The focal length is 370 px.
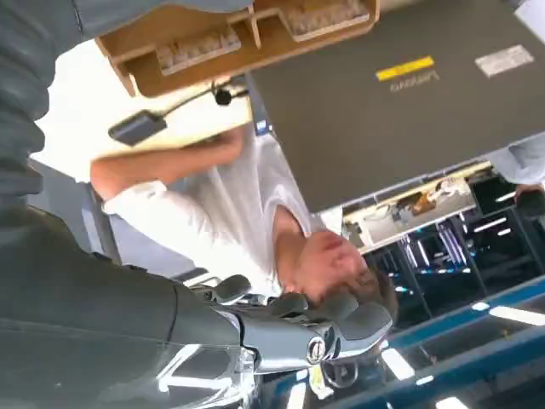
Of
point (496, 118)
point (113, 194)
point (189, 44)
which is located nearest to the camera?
point (189, 44)

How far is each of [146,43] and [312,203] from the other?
0.201 meters

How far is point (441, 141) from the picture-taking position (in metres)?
0.385

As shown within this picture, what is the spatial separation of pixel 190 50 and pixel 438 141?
0.272 metres

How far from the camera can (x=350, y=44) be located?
0.471 meters

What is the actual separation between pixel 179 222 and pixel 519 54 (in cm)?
56.3

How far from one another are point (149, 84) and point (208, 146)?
408 mm

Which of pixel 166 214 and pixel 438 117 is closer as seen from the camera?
pixel 438 117

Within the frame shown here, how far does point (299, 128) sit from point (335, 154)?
0.053 metres

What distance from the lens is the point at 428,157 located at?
14.86 inches

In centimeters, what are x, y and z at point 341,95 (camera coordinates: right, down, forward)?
(8.2, -12.9, 43.1)

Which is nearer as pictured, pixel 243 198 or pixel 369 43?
pixel 369 43

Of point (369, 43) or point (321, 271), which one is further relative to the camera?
point (321, 271)

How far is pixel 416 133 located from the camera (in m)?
0.393

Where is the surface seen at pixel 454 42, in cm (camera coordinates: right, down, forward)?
(23.1, -20.6, 45.4)

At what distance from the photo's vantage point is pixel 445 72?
0.430 m

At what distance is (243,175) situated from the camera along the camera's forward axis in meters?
0.735

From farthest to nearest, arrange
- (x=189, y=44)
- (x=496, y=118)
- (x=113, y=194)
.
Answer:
(x=113, y=194) → (x=496, y=118) → (x=189, y=44)

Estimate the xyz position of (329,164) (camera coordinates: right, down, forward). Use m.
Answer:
(0.060, -0.042, 0.387)

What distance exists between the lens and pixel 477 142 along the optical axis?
378 mm

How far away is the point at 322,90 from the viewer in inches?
17.21

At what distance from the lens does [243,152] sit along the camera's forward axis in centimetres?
73.3

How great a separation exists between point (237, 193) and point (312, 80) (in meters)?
0.336
